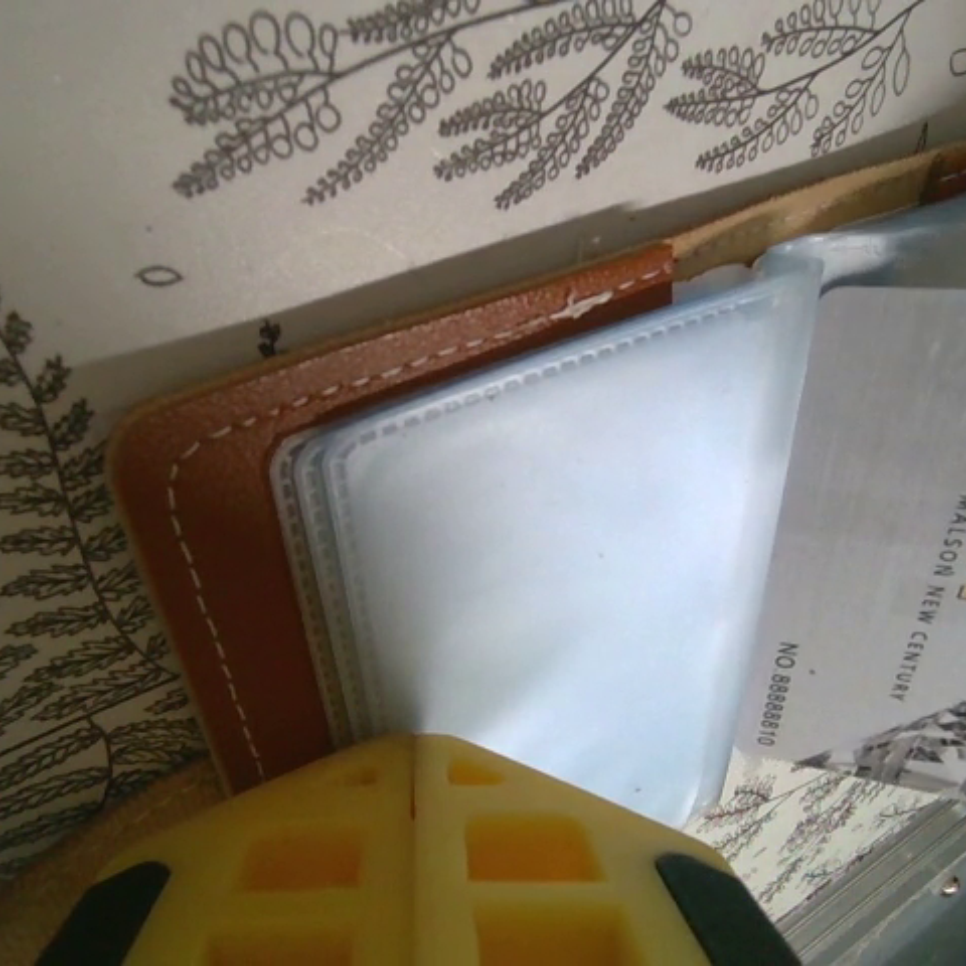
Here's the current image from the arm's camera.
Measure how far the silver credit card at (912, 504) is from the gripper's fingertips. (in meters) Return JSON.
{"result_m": 0.072}
